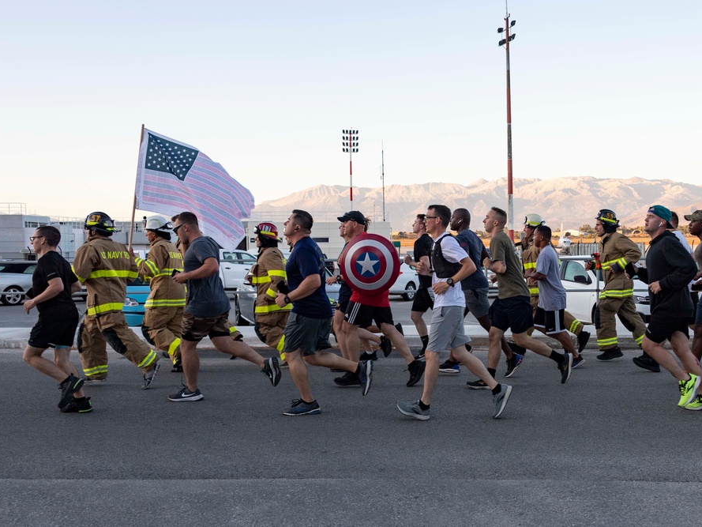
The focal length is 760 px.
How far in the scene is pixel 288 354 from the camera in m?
6.44

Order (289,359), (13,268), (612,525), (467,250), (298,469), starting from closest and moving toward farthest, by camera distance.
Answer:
1. (612,525)
2. (298,469)
3. (289,359)
4. (467,250)
5. (13,268)

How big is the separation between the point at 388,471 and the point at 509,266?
11.6 ft

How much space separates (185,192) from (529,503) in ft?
27.3

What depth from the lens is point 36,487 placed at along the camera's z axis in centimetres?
454

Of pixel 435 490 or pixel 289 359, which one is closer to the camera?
pixel 435 490

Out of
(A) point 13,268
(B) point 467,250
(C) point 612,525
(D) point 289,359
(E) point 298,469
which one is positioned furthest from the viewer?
(A) point 13,268

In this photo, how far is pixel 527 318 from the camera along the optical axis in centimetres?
771

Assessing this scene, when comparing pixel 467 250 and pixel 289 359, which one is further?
pixel 467 250

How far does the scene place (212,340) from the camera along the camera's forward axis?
7.45m

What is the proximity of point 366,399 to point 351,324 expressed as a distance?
46.5 inches

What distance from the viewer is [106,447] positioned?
548cm

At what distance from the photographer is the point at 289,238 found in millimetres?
6703

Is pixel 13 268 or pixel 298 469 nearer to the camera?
pixel 298 469

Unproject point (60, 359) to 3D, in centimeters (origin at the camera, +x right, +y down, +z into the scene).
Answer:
(-267, 88, 707)

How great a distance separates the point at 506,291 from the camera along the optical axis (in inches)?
305

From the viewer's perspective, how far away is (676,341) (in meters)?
6.58

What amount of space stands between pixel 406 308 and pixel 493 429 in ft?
45.2

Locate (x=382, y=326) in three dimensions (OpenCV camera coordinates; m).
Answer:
(0.34, 0.68, 8.17)

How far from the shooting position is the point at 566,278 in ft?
43.1

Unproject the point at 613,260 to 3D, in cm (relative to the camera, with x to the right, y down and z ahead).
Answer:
(309, -4, 893)

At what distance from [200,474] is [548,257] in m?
5.20

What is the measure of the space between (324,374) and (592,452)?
4030 mm
